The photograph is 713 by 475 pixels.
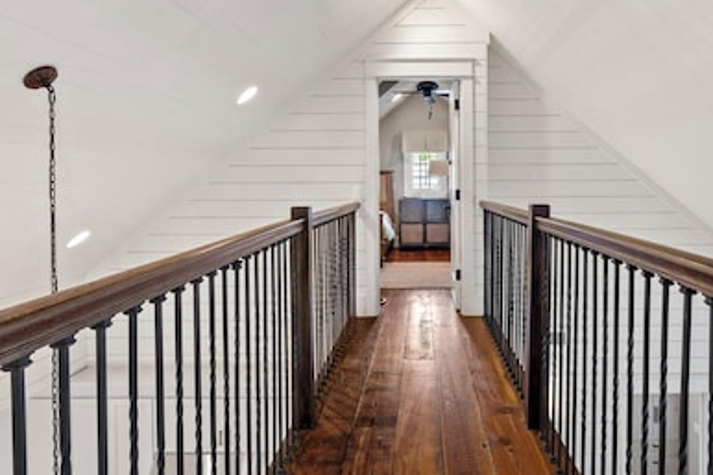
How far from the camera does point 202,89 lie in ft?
11.6

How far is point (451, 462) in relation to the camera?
2517 millimetres

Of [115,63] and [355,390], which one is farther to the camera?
[355,390]

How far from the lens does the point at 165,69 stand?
2.98 metres

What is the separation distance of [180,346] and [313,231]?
5.10ft

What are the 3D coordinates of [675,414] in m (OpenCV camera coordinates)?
(3.50, 1.94, 6.82)

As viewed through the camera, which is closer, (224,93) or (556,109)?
(224,93)

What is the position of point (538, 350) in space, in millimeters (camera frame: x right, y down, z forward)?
(789, 484, 2720)

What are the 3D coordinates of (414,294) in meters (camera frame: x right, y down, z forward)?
(0.58, 0.54, 6.17)

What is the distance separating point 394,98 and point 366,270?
5327 mm

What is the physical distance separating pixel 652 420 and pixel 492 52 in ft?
15.6

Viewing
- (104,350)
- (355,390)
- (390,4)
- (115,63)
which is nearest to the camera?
(104,350)

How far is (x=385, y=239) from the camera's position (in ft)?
29.6

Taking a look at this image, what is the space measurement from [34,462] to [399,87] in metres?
6.75

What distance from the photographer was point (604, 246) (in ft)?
5.42

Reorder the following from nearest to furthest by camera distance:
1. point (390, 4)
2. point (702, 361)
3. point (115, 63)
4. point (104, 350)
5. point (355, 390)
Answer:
1. point (104, 350)
2. point (115, 63)
3. point (355, 390)
4. point (390, 4)
5. point (702, 361)

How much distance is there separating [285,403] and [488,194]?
3.01 m

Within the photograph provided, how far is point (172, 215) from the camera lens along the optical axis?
17.7ft

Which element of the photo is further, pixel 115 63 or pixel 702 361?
pixel 702 361

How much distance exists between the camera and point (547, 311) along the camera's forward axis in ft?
8.71

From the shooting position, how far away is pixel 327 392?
11.1 feet

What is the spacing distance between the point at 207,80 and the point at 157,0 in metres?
1.10

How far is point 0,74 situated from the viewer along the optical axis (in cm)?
222
